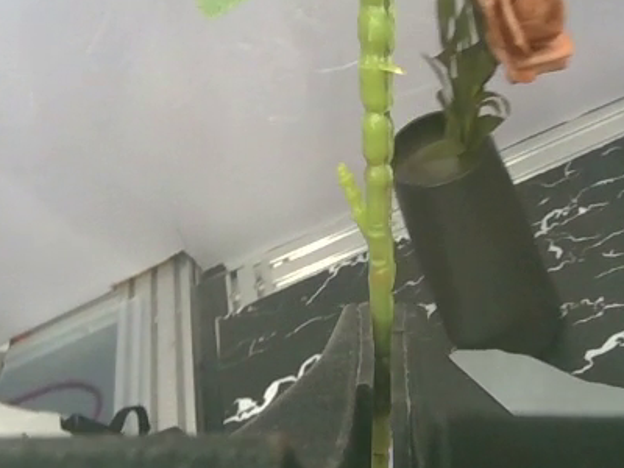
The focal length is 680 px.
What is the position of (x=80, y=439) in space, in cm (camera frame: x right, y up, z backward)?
(-1.2, -1.0, -3.6)

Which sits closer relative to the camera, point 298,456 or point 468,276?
point 298,456

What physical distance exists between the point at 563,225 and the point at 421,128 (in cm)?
23.6

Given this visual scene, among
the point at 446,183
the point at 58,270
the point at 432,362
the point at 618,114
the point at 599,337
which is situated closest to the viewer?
the point at 432,362

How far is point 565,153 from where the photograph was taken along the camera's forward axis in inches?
26.22

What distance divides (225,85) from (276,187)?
14.0 centimetres

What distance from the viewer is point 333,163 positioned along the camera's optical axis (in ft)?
2.446

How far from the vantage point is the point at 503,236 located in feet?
1.464

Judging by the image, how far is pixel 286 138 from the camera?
716 mm

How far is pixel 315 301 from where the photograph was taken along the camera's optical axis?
0.682m

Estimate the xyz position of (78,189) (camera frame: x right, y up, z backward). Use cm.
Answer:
(-23.5, 4.6, -72.4)

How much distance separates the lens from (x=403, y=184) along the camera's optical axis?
422mm

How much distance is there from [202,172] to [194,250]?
0.114 meters

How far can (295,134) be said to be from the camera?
0.716 metres

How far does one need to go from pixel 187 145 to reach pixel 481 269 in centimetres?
36.2

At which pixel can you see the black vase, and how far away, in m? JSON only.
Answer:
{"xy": [481, 247], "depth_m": 0.447}

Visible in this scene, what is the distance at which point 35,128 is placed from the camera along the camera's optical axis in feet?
2.203

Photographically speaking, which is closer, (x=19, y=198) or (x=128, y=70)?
(x=128, y=70)
